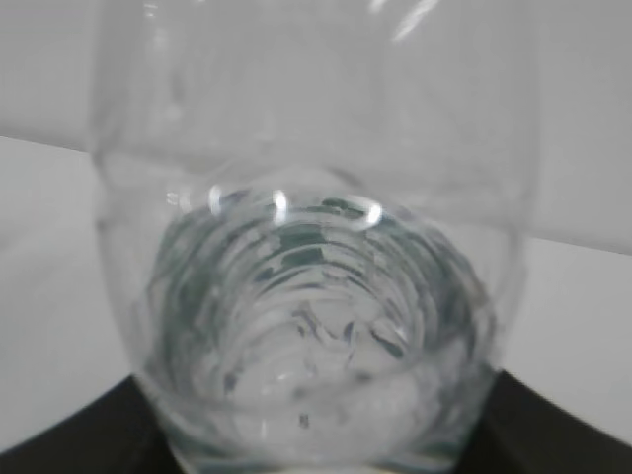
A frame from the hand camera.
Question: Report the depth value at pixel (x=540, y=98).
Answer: 43.3 cm

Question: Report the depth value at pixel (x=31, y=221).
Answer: 49.6 cm

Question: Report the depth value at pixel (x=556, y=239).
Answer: 49.7 cm

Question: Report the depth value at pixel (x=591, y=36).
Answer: 39.6 cm

